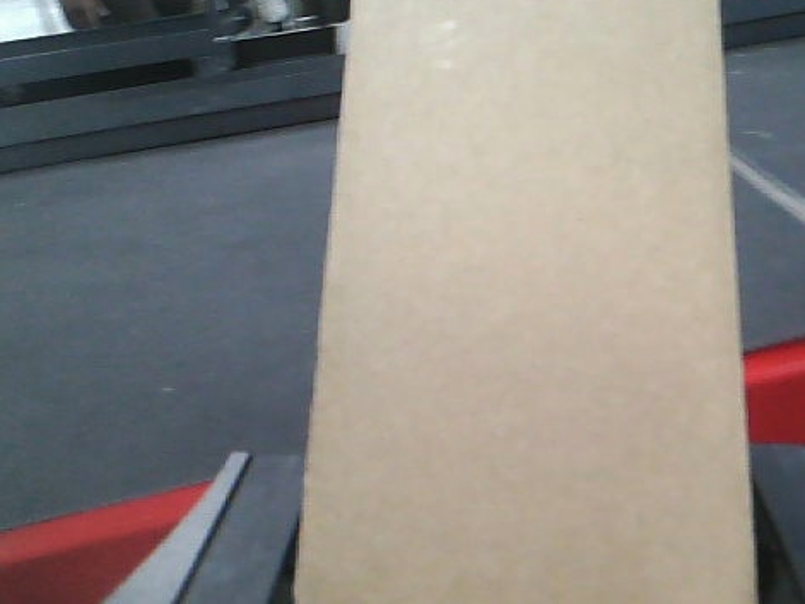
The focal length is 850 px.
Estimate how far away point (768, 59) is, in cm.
146.4
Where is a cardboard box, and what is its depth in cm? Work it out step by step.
Position in the image: (527, 320)
Edge pixels: (322, 302), (739, 302)
Apparent span = 739 - 322 = 417 px
Real span ~ 4.4 cm
Depth = focal length * real span / apparent span = 850 * 4.4 / 417 = 9.0 cm
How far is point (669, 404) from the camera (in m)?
0.09
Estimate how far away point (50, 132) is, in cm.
131.5
